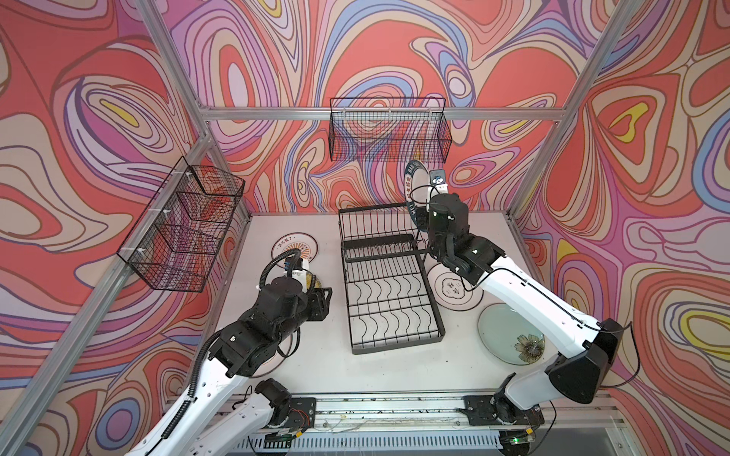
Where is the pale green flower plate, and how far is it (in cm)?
(514, 341), 86.0 cm
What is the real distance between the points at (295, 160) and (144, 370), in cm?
78.7
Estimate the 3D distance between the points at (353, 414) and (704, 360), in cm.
77.9
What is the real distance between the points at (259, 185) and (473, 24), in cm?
90.4
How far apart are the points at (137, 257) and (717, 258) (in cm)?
120.0
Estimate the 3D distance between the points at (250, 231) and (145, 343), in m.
0.559
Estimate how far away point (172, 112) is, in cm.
80.6
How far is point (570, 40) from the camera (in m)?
0.782
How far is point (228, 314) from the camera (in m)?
0.939
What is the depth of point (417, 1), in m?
0.732
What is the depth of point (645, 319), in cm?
67.1
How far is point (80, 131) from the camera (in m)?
0.542
